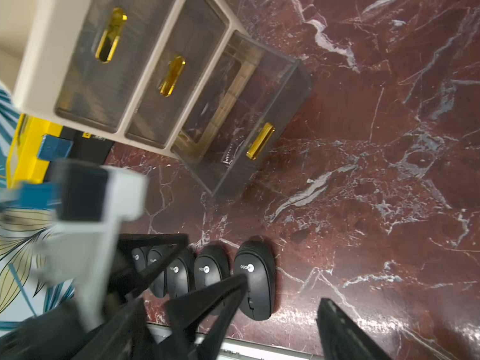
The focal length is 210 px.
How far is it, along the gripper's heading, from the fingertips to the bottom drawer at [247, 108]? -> Approximately 0.316 metres.
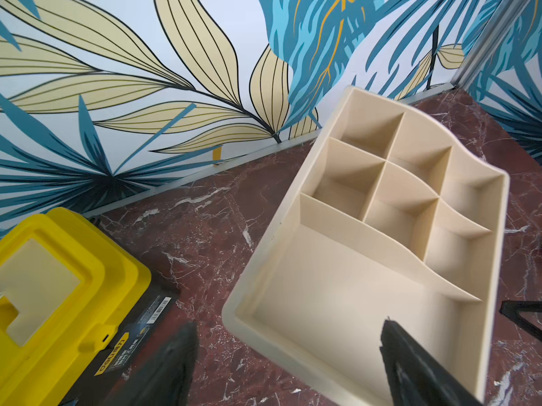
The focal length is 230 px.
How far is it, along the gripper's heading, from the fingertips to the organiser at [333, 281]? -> Approximately 0.071 metres.
